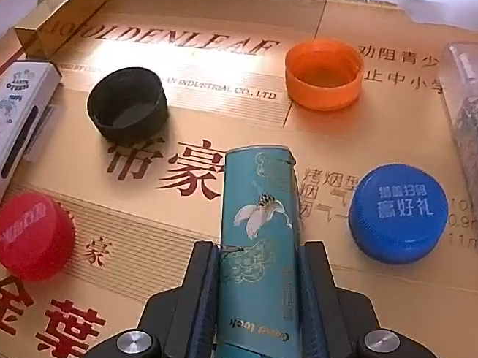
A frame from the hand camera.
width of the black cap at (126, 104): 3 centimetres.
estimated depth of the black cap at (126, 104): 17 centimetres.
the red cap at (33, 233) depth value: 13 centimetres.
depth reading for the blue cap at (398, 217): 12 centimetres.
